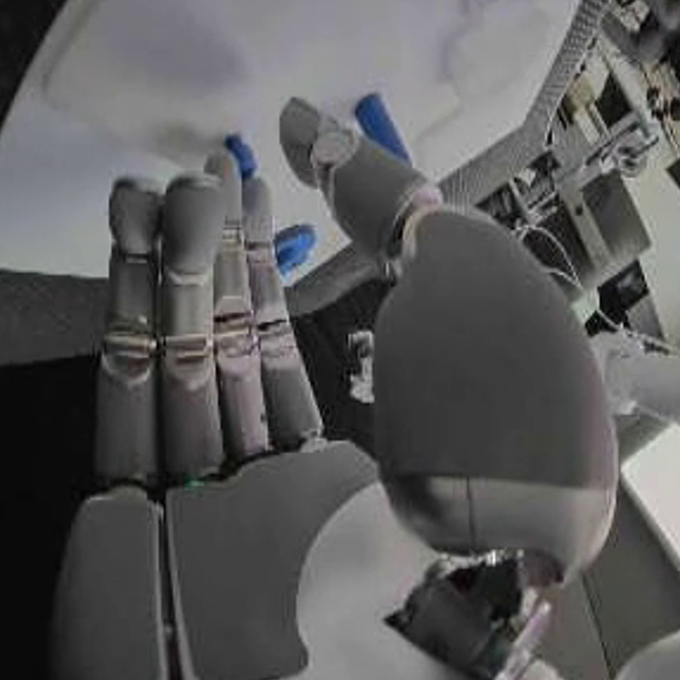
In the real scene, point (x=143, y=122) and point (x=304, y=249) are separated by 202 millimeters, point to point.
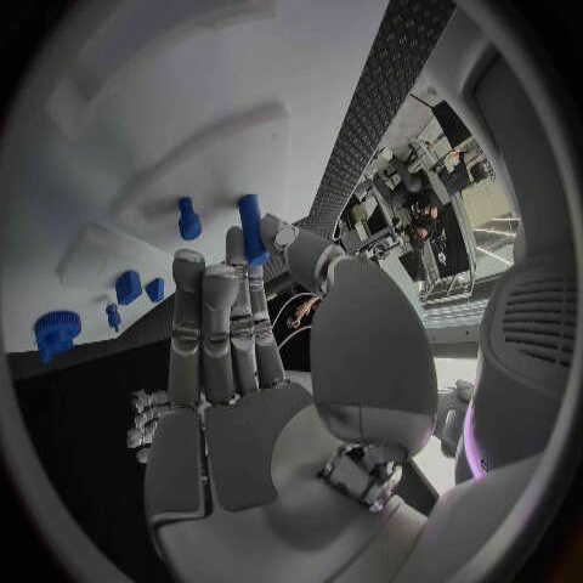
In the real scene, point (x=188, y=157) and point (x=265, y=201) are separated by 81 millimeters, point to point.
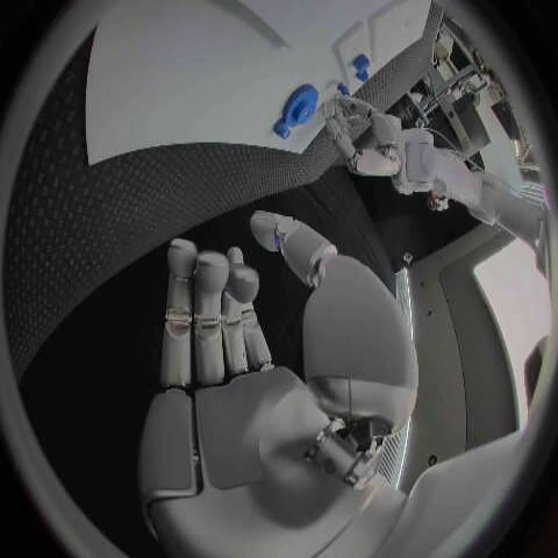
In the real scene, point (x=176, y=158) and point (x=314, y=128) are separated by 266 millimeters, point to point.
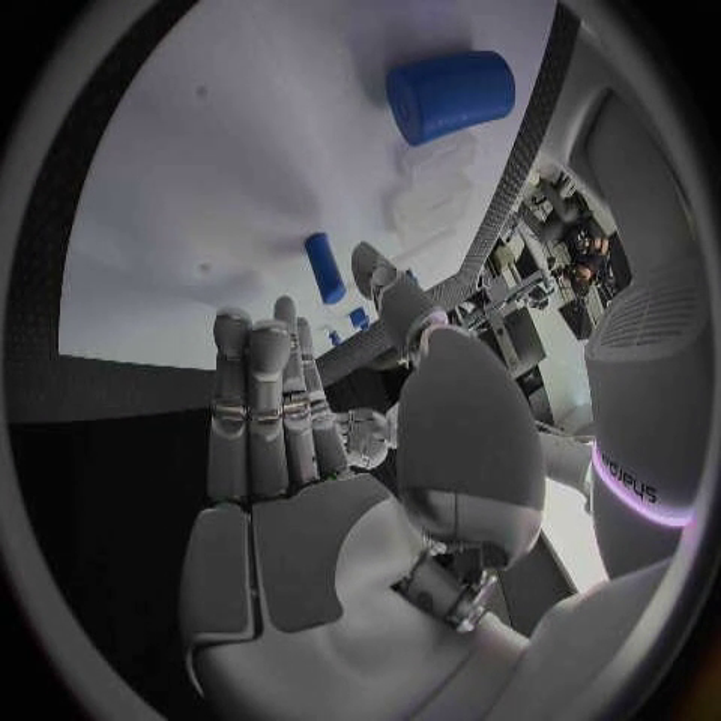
In the real scene, point (x=338, y=328) and point (x=263, y=271) are separated by 174 millimeters, point to point.
